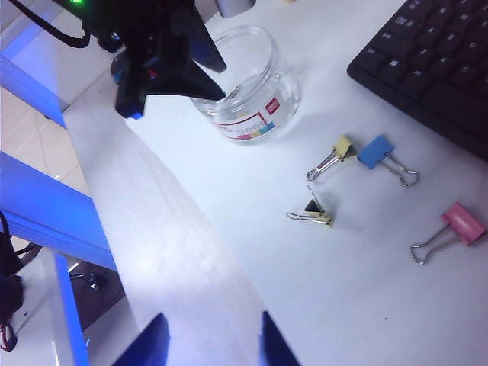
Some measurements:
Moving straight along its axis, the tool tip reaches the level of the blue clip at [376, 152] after 197 mm.
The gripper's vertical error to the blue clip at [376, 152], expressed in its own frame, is 47 mm down.
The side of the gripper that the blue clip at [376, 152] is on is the right.
